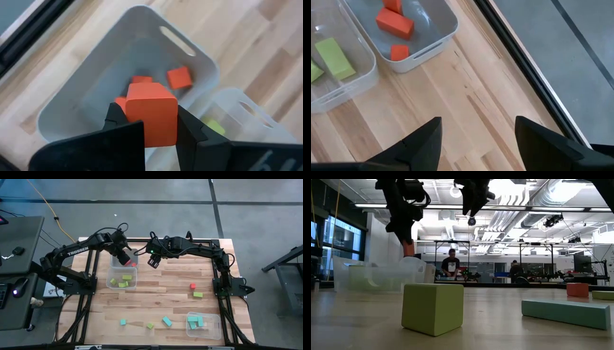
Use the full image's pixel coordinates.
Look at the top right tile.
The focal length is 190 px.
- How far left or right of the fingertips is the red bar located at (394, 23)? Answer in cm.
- left: 13.9 centimetres
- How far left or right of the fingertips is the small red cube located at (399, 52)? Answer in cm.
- left: 12.9 centimetres
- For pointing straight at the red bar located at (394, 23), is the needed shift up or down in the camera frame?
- up
